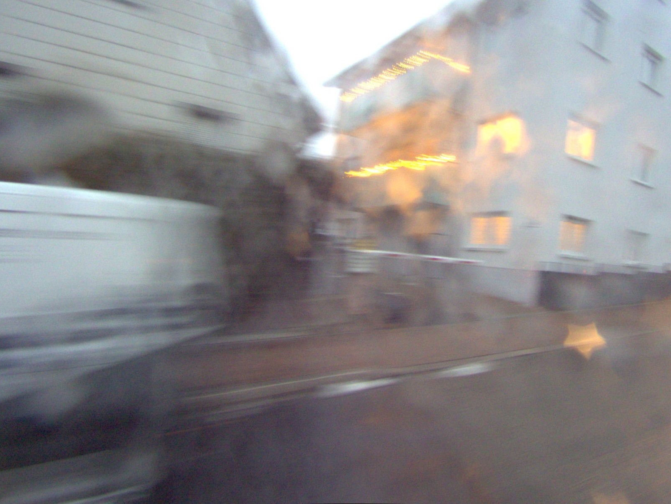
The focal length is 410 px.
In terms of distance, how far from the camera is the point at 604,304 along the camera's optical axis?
10792mm

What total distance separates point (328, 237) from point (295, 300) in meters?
1.36

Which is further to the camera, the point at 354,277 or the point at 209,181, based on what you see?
the point at 354,277

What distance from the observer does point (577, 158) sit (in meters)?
10.9

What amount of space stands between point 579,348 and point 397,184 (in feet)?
26.1

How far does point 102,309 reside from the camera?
213 cm

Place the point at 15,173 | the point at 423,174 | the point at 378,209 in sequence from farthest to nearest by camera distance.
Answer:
the point at 378,209 > the point at 423,174 > the point at 15,173

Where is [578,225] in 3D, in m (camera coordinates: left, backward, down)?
(-7.03, -11.56, -0.74)

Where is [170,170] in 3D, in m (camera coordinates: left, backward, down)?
(2.06, -5.32, -0.99)

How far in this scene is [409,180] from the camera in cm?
1293

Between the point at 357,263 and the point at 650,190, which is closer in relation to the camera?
the point at 357,263

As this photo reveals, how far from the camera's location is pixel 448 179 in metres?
12.7

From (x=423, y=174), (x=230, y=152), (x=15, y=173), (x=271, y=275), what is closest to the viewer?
(x=15, y=173)

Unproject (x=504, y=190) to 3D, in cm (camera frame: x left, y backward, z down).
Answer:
(-462, -1107, -163)

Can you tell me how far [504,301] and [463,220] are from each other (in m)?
2.81

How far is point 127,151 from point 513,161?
9.35 m

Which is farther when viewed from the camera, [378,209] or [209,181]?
[378,209]

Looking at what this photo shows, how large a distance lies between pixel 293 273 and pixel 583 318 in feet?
21.9

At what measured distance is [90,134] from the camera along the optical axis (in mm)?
5027

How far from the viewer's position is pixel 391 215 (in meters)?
15.5

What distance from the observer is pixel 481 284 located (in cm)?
1145

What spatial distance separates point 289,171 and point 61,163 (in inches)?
111

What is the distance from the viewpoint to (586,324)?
330 inches
